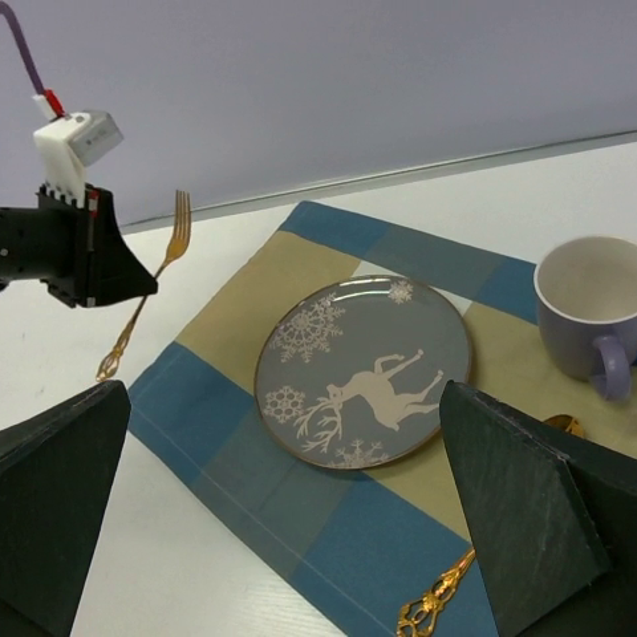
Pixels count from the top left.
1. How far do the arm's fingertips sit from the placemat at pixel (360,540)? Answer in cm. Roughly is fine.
32
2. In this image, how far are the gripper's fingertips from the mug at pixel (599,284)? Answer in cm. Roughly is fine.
36
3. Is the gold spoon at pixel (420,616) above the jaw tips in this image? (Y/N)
N
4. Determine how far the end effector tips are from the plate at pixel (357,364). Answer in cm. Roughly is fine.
37
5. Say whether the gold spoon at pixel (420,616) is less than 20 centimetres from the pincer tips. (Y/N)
N
